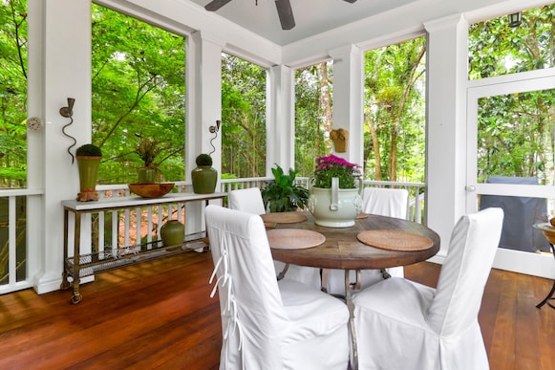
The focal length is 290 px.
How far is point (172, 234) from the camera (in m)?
2.971
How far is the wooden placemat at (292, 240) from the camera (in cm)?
148.1
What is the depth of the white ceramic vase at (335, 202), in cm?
170.6
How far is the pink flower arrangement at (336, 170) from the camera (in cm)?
170.6
